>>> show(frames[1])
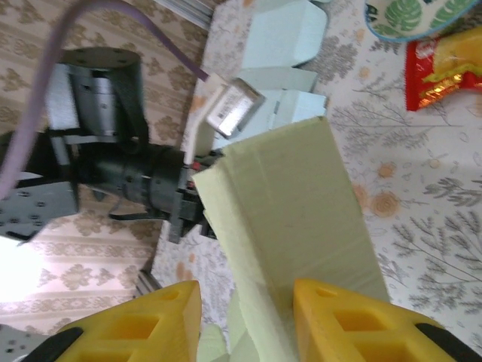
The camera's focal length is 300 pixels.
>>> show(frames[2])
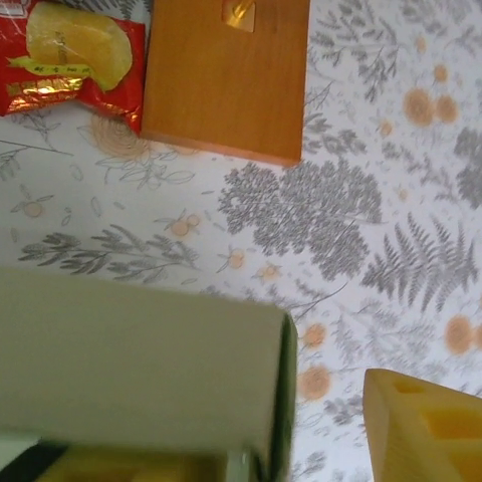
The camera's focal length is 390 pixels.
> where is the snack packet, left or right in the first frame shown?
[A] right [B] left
[A]
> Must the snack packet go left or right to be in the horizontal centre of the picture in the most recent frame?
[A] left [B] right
[B]
